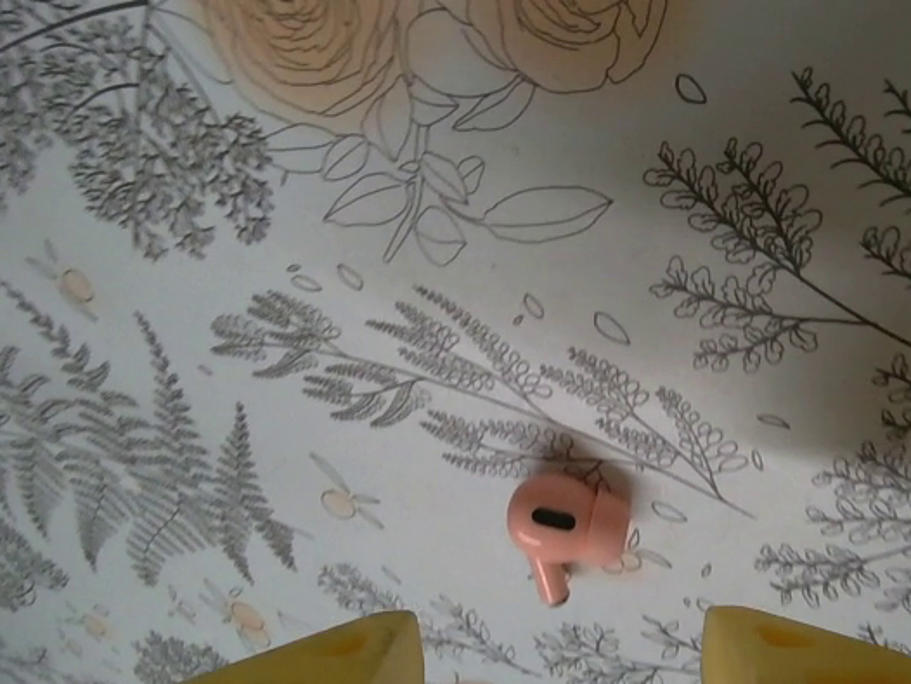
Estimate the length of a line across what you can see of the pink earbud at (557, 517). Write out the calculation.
Physical span ~ 1.9 cm
Edge pixels: (527, 480), (594, 563)
Span in pixels = sqrt((594 - 527)**2 + (563 - 480)**2) = 107 px
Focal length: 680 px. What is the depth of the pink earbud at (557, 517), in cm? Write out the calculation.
Depth = focal length * physical span / span in pixels = 680 * 1.9 / 107 = 12.1 cm
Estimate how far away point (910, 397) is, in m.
0.097
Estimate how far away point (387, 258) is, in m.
0.115
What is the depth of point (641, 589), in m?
0.134
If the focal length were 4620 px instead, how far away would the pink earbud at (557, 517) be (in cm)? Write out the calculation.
Depth = focal length * physical span / span in pixels = 4620 * 1.9 / 107 = 82.0 cm
